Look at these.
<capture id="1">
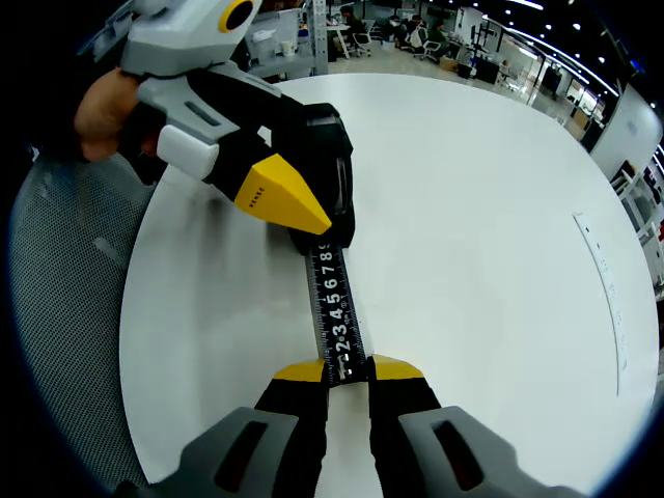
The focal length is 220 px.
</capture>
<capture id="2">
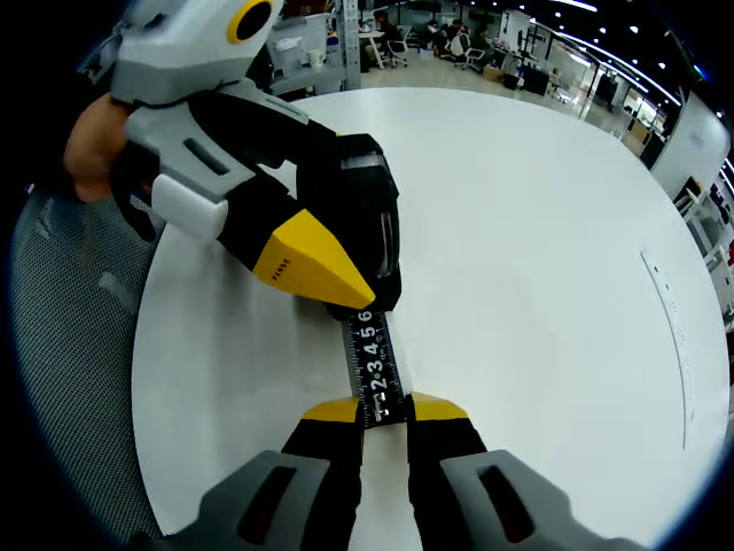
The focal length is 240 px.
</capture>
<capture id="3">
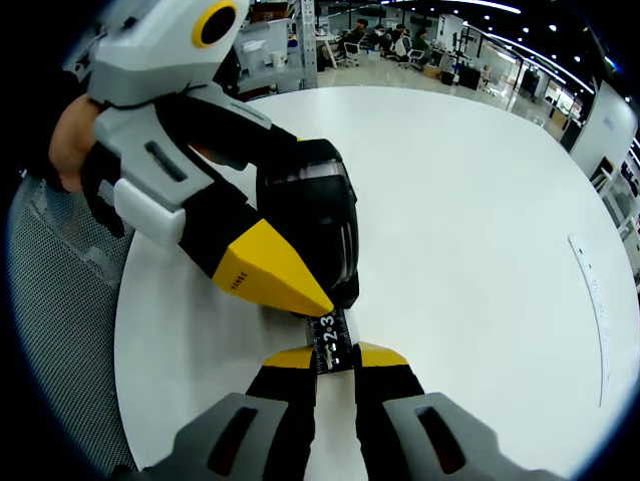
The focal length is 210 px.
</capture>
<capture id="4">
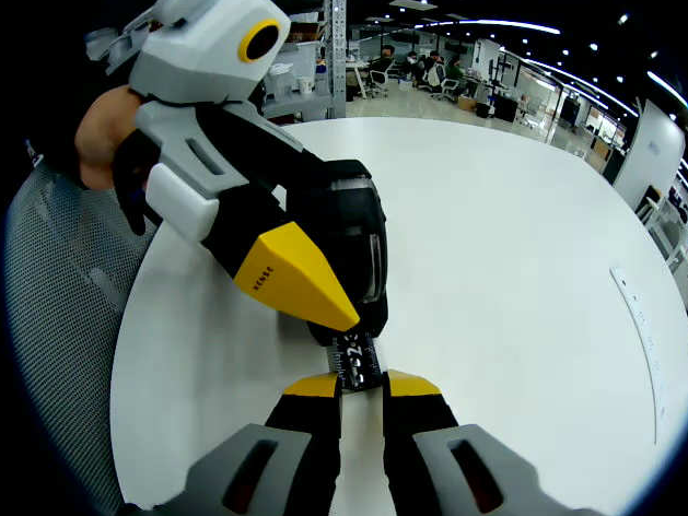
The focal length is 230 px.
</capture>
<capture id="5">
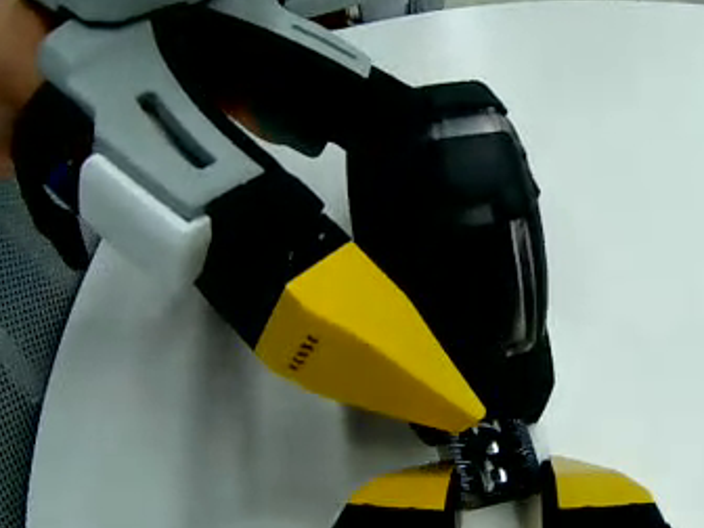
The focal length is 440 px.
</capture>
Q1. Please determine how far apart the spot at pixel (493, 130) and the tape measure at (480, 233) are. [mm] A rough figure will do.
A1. They're about 28 mm apart.

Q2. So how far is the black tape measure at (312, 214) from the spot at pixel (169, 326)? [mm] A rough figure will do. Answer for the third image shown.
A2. Roughly 152 mm in a straight line.

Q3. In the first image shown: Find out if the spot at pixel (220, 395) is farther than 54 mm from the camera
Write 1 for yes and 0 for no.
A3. 1

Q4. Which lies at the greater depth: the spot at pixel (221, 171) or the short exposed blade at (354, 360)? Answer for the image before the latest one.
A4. It would be the short exposed blade at (354, 360).

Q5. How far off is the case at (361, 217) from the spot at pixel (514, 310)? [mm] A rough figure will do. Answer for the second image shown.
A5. Close to 122 mm.

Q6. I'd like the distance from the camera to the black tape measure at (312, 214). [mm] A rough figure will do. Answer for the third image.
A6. Approximately 86 mm.

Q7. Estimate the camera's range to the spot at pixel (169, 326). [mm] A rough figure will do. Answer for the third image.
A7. Estimated at 132 mm.

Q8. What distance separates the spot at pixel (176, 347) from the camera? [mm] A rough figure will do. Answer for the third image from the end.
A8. The spot at pixel (176, 347) sits about 122 mm away.

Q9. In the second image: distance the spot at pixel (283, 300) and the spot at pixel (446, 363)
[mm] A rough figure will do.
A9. 112 mm

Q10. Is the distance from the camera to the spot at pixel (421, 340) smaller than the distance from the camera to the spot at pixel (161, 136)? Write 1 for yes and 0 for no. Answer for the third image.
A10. 0

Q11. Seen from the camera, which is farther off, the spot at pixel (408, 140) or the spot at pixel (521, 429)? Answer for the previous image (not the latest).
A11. The spot at pixel (408, 140) is the farther one.

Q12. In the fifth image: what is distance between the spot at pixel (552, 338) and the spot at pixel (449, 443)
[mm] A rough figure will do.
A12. Best guess: 61 mm.

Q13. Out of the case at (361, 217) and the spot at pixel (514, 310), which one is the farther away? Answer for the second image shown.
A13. Farther: the spot at pixel (514, 310)

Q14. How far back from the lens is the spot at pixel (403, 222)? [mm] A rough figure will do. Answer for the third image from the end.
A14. 170 mm.

